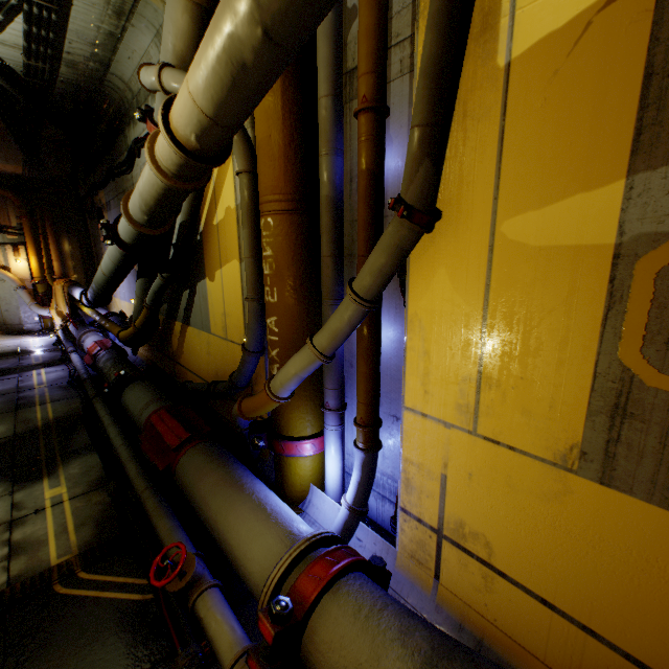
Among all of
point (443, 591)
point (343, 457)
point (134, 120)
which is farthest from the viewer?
point (134, 120)

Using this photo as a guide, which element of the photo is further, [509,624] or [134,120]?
[134,120]

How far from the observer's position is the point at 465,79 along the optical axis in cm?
221

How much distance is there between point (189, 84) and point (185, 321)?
17.4ft

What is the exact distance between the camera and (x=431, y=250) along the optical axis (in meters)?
2.59

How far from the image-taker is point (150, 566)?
3.62 meters

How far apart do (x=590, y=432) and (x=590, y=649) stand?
1498 mm

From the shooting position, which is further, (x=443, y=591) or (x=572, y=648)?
(x=443, y=591)

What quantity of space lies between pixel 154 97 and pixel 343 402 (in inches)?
272

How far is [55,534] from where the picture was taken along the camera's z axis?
4.13 meters

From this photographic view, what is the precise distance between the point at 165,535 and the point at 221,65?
446 centimetres

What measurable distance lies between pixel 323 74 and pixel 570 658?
200 inches

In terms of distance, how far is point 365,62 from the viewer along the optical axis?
2812 millimetres

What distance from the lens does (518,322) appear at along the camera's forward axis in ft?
7.22

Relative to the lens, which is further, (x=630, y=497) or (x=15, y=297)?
(x=15, y=297)

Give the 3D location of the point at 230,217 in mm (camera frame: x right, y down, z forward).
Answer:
(-1527, -1711, 4910)

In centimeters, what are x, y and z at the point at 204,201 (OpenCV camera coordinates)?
(-213, -219, 548)

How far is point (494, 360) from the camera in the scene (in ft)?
7.73

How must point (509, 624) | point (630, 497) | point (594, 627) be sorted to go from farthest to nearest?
point (509, 624) > point (594, 627) > point (630, 497)

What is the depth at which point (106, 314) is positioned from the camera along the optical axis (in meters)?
10.8

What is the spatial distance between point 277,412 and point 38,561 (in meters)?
3.09

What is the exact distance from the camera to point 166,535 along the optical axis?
12.3 ft

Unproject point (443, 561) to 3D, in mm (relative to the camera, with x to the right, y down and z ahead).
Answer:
(971, 2020, 2973)
